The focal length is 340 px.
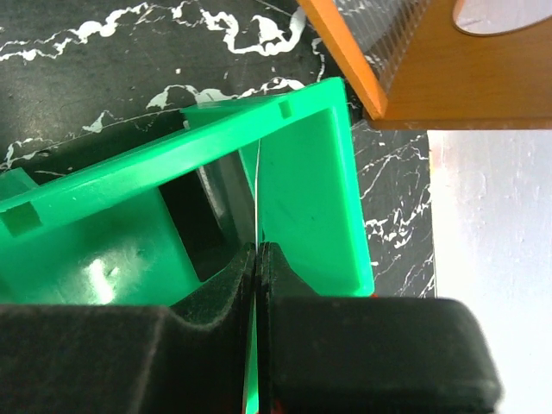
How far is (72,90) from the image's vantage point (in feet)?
0.485

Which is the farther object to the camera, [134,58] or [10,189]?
[134,58]

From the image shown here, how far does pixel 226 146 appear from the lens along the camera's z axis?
11.1cm

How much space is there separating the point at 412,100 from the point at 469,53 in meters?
0.048

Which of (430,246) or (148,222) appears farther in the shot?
(430,246)

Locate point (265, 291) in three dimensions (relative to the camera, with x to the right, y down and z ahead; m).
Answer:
(-0.003, 0.021, 0.089)

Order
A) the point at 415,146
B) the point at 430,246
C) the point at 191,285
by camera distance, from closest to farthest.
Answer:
the point at 191,285 → the point at 415,146 → the point at 430,246

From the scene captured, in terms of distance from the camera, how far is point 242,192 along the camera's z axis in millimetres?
213

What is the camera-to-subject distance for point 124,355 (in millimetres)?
30

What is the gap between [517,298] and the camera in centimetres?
39.7

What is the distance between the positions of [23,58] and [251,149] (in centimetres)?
11.1

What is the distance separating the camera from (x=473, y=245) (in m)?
0.413

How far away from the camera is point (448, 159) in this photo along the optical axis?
394 mm

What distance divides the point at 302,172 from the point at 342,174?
0.025 m

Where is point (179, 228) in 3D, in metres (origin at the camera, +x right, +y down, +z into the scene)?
(-0.054, 0.010, 0.190)

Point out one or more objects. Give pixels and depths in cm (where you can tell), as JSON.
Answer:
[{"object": "credit card", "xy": [256, 207]}, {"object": "open green bin", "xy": [172, 164], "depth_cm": 10.0}]

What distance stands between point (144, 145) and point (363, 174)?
0.196 meters

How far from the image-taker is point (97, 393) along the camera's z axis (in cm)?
2.8
